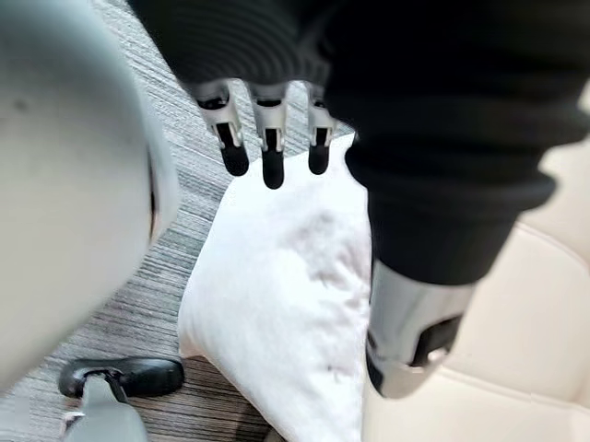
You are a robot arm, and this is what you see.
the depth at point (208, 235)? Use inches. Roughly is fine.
21 in.
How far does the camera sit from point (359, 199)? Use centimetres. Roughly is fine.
29 cm.
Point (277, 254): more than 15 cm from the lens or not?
Yep.
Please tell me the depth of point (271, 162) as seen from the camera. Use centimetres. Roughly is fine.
17 cm.
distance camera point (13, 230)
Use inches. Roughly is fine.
4 in.
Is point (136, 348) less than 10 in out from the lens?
Nope.
